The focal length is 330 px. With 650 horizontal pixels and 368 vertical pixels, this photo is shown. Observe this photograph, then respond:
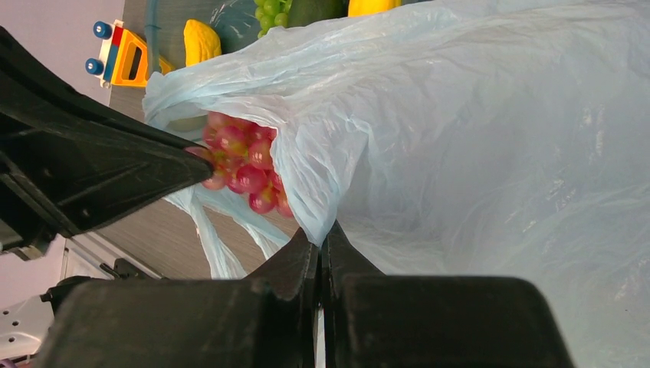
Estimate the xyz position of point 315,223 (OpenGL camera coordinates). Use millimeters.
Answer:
(-4, -14, -120)

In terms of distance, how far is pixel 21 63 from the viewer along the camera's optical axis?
0.157 metres

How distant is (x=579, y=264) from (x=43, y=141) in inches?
14.55

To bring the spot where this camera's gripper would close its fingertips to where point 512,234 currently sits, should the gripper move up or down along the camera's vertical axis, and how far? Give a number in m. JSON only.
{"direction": "down", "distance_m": 0.025}

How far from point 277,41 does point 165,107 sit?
0.282 ft

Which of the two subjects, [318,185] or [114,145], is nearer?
[318,185]

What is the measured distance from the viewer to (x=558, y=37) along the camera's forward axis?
24.1cm

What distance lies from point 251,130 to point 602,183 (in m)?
0.271

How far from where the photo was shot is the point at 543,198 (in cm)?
26.9

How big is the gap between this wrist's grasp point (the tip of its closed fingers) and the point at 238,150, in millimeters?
88

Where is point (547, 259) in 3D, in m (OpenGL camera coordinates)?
(0.184, -0.062, -0.273)

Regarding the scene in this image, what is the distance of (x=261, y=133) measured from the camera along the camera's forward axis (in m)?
0.207

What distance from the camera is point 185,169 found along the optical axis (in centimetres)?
19.4

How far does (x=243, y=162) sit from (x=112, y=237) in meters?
0.575

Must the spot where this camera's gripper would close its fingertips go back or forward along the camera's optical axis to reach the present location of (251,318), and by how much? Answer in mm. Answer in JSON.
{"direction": "back", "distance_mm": 115}

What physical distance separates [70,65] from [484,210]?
788mm

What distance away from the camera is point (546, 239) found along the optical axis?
271 millimetres

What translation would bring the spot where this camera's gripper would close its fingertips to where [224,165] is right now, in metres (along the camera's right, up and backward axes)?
(-0.062, 0.029, -0.060)

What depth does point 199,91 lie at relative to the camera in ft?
0.665

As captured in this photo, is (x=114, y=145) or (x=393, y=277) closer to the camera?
(x=393, y=277)

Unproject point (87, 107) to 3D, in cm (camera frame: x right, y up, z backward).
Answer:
(-12.8, 4.1, -17.5)

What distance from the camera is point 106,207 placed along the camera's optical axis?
0.189 meters

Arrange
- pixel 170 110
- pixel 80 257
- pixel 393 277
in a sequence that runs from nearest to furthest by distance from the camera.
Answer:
pixel 393 277 → pixel 170 110 → pixel 80 257

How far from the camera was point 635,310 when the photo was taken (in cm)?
25.2

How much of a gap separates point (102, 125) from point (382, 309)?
0.620ft

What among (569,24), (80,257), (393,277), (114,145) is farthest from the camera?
(80,257)

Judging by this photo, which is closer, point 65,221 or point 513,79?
point 65,221
